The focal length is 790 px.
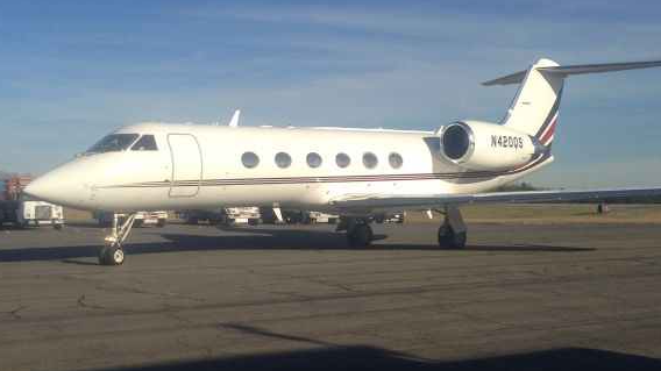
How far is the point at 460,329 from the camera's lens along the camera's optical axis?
9.43 meters

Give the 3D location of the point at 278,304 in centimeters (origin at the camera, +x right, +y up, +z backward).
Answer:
(-75, -173, -1156)

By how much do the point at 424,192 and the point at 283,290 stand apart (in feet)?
36.9

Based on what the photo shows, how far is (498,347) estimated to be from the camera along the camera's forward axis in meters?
8.42

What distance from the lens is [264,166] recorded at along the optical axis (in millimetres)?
20398

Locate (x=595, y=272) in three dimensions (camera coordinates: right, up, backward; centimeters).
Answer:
(517, -171, -1543)

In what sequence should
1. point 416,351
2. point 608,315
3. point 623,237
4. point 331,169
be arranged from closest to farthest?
1. point 416,351
2. point 608,315
3. point 331,169
4. point 623,237

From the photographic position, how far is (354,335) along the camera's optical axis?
30.0 feet

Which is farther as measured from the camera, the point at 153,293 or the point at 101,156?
the point at 101,156

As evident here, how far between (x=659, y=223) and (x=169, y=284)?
3154 centimetres

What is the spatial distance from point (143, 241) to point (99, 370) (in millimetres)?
19279

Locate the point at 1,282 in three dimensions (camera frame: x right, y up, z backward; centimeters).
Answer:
(-602, -177, -1467)

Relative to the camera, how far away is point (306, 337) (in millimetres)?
9007

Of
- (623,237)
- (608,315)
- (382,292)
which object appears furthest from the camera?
(623,237)

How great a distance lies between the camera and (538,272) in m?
15.5

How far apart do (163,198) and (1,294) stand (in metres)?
6.15

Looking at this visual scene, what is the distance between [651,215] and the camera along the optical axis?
165 ft

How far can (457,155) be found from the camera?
78.3ft

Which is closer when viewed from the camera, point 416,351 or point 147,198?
point 416,351

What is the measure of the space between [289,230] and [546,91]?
43.0 feet

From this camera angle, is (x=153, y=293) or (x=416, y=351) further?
(x=153, y=293)

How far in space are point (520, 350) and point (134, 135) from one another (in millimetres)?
12546

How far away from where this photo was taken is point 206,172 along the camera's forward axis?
19.3 m
